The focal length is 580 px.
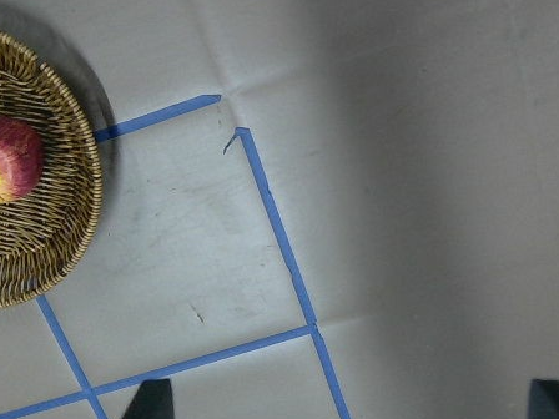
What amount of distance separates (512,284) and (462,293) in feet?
0.155

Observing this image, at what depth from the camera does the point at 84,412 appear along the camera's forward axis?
23.97 inches

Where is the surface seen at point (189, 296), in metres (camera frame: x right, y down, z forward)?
(-0.086, 0.083, 0.559)

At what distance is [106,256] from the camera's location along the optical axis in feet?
1.798

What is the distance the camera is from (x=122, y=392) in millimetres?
598

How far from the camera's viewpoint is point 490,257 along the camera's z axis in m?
0.536

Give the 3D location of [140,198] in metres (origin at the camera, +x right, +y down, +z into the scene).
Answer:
(-0.125, -0.010, 0.528)

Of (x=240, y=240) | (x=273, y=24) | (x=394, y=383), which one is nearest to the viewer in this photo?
(x=273, y=24)

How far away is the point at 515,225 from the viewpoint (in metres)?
0.525

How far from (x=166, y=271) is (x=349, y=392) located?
0.221 meters

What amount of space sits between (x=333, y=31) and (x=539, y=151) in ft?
0.681

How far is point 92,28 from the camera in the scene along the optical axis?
478 millimetres

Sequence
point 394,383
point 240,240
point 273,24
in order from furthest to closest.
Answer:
point 394,383, point 240,240, point 273,24

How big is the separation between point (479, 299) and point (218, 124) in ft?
0.967

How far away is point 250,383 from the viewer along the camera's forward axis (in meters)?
0.590

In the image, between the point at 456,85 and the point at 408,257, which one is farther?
the point at 408,257

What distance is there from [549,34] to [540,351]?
0.303m

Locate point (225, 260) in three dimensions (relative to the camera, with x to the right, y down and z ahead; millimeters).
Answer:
(-50, 47, 545)

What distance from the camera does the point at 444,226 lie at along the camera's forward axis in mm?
527

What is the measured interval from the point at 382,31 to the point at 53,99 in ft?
0.907

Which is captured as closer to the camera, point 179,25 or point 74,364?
point 179,25

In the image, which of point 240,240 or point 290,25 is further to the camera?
point 240,240

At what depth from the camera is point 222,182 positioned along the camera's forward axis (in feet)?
1.706
